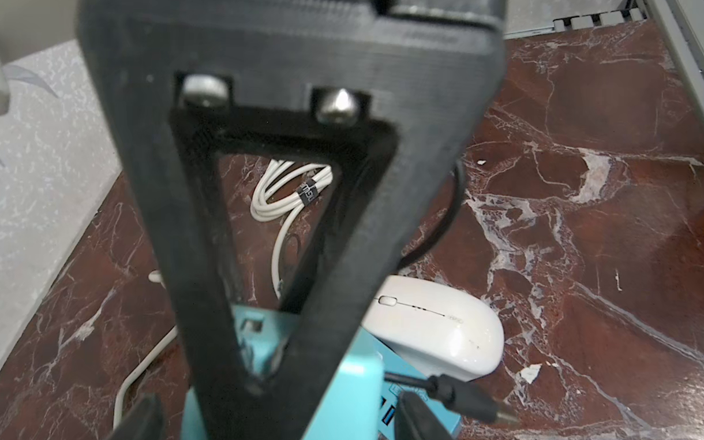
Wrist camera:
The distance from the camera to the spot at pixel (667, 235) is 37 cm.
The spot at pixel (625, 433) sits 30 cm from the camera.
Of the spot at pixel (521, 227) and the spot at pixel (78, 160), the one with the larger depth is the spot at pixel (78, 160).
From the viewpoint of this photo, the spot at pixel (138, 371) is 38 cm away.
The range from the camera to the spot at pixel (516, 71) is 51 cm.
